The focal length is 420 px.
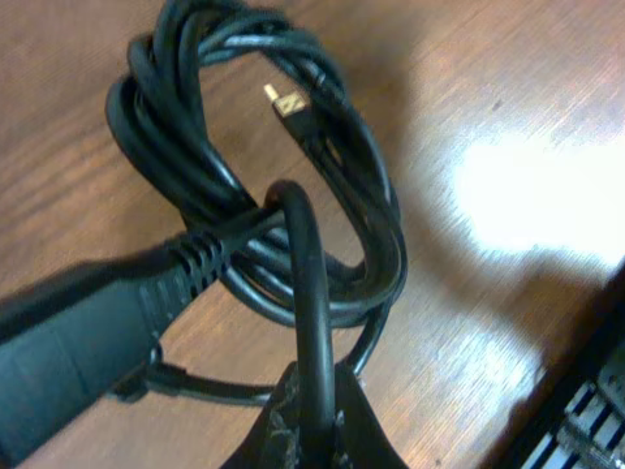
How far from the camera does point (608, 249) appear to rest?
336mm

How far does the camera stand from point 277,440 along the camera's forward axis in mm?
61

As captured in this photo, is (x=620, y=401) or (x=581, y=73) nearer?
(x=620, y=401)

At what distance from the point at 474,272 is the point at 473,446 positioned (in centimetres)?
12.4

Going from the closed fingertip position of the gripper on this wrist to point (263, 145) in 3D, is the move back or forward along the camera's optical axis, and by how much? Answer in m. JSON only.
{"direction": "forward", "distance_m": 0.180}

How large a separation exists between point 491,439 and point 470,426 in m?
0.021

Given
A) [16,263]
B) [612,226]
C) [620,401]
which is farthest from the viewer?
[612,226]

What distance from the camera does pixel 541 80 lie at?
330 mm

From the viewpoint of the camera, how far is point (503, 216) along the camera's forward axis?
0.314 meters

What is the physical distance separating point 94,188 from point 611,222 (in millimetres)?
385

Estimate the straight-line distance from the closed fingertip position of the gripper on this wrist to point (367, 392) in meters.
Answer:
0.202

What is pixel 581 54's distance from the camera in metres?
0.341

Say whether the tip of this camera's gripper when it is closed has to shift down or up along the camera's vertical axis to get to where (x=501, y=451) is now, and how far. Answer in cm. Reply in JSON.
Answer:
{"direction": "down", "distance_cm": 12.4}

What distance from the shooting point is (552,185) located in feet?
1.070

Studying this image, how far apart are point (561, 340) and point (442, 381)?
10.7 cm

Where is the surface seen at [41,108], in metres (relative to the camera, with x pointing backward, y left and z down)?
(-0.247, 0.156, -0.072)

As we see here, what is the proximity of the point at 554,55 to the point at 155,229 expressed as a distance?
1.093 feet

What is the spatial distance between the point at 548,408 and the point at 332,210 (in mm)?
217

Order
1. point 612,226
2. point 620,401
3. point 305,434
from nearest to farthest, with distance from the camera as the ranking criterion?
point 305,434 → point 620,401 → point 612,226

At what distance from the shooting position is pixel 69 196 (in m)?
0.247

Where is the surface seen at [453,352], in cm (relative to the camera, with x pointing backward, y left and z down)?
(-29.7, -10.1, 8.4)

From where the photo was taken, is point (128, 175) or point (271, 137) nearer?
point (128, 175)

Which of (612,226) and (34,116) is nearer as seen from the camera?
(34,116)

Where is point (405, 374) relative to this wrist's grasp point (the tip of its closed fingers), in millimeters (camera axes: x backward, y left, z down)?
(-193, -62, 62)

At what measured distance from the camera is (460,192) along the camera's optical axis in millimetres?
306

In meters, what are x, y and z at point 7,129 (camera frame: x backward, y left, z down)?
(-0.242, 0.172, -0.059)

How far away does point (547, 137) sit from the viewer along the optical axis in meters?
0.328
